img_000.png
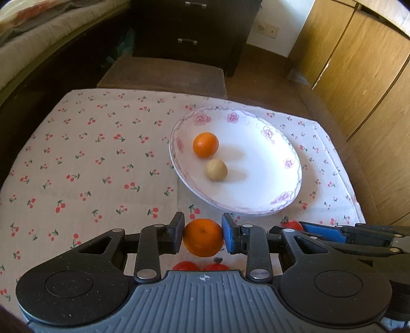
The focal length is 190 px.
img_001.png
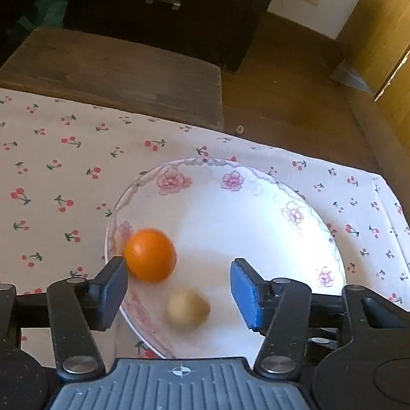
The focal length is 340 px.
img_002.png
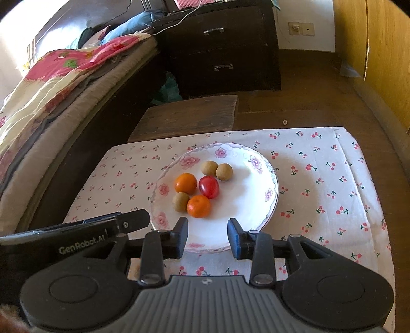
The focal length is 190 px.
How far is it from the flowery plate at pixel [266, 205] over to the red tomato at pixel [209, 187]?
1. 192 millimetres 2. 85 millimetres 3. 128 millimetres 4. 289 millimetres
2. 85 millimetres
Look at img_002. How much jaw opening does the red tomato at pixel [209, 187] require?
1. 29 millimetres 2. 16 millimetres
1. 29 millimetres
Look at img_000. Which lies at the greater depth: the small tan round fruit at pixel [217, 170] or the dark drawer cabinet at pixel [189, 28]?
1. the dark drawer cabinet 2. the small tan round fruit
1. the dark drawer cabinet
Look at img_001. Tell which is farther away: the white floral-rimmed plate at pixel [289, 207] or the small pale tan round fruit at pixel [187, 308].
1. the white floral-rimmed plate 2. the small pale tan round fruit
1. the white floral-rimmed plate
